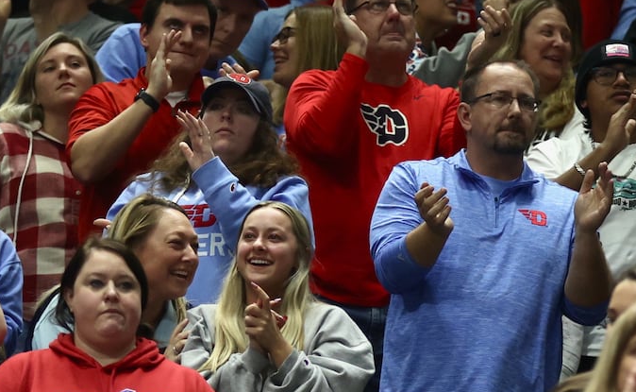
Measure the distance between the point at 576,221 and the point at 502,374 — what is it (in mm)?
583

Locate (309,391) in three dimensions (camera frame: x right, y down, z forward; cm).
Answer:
(-2, 55, 1243)

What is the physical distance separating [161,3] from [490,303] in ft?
9.92

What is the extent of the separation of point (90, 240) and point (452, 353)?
1.22m

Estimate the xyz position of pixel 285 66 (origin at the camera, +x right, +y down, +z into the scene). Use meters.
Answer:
(-0.12, -0.48, 16.49)

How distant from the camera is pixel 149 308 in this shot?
13476 mm

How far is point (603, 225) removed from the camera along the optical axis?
47.1 ft

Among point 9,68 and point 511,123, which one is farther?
point 9,68

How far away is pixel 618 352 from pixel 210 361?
122 inches

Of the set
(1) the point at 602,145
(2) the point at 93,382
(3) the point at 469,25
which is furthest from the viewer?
(3) the point at 469,25

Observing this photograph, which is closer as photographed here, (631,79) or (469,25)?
(631,79)

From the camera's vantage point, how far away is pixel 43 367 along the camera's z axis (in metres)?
12.0

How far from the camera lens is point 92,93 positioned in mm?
15655

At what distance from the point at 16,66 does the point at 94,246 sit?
6175 mm

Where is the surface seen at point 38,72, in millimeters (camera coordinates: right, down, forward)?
(-1034, -457, 16247)

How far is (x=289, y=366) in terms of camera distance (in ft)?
40.9

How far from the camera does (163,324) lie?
13710 millimetres

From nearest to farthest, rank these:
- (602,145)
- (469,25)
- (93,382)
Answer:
1. (93,382)
2. (602,145)
3. (469,25)

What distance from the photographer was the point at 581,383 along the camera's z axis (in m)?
10.8

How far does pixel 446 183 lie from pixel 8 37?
5.36 metres

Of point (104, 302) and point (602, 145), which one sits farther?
point (602, 145)

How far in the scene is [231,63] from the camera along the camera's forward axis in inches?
591

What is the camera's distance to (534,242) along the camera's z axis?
13.4 meters
